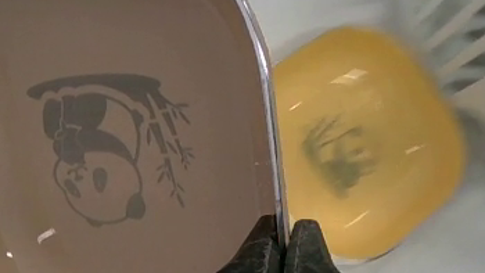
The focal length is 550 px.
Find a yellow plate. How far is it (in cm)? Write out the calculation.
Position in the image: (372, 137)
Opposite edges: (287, 59), (421, 222)
Apparent size = sqrt((421 - 287)^2 + (222 - 59)^2) = 211 px
True size ≈ 14.1 cm
Distance = focal length * true size / apparent size = 550 * 14.1 / 211 = 36.8 cm
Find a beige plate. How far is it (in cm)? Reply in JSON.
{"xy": [79, 164], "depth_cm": 20.2}
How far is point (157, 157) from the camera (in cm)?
19.4
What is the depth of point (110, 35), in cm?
18.9
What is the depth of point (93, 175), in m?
0.201
